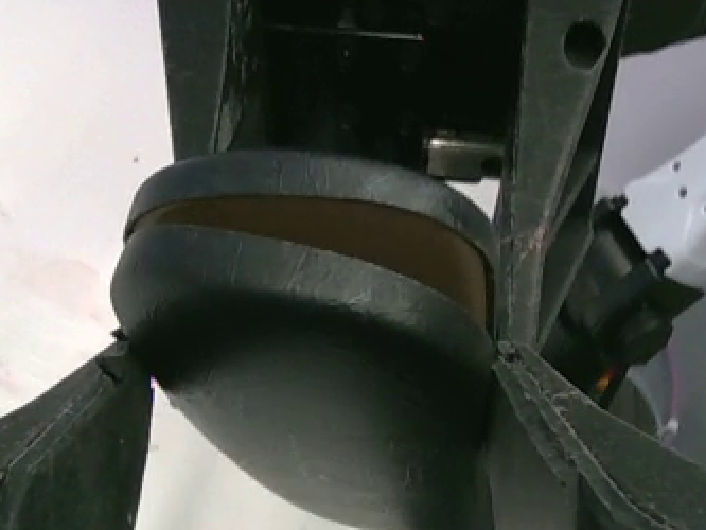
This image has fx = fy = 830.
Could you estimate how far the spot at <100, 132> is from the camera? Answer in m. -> 0.579 m
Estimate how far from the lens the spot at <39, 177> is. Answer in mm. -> 529 mm
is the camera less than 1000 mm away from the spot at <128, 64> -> Yes
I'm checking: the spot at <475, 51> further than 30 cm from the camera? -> No
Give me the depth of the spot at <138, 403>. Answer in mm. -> 131 mm
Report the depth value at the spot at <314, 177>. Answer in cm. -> 11.9 cm
